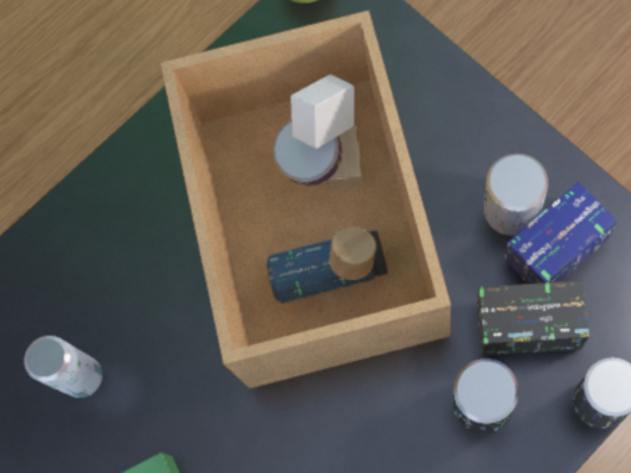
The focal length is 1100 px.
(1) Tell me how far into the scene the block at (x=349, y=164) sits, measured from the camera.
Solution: 1.41 meters.
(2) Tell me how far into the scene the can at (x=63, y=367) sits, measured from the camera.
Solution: 1.29 meters.
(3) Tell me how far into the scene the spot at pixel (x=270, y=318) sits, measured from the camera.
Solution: 1.41 meters.
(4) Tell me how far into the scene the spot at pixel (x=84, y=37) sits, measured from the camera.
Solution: 2.33 meters.
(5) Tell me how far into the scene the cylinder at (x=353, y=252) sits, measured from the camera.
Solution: 1.30 meters.
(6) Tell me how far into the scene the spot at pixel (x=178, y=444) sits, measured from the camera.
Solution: 1.38 meters.
